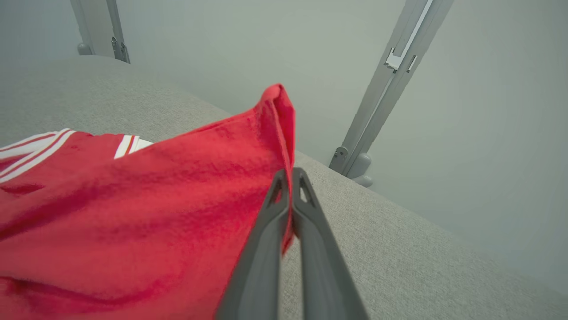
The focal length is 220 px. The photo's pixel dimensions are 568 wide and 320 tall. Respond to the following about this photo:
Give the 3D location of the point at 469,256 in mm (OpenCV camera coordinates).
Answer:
(233, 121, 261)

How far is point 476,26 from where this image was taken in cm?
37.6

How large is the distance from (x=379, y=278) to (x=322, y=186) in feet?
0.42

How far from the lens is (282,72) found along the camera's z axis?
1.978 ft

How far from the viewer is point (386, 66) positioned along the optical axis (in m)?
0.48

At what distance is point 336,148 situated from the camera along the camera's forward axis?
638 millimetres

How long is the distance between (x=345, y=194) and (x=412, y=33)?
372 mm

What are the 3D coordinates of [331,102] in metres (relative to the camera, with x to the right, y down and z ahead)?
(0.129, -0.153, 0.576)

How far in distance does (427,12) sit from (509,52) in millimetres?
164

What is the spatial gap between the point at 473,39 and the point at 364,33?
201mm

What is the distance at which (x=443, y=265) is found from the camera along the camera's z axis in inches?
9.46

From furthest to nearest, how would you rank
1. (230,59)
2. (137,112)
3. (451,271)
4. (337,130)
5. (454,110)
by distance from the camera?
(230,59) → (337,130) → (454,110) → (137,112) → (451,271)

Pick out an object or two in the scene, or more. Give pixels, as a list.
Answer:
- garment (155,200)

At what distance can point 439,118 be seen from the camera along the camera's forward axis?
0.48 m

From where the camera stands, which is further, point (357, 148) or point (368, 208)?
point (357, 148)

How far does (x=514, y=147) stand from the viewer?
43.0 centimetres

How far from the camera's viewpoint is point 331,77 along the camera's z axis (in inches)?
21.40

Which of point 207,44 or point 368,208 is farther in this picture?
point 207,44
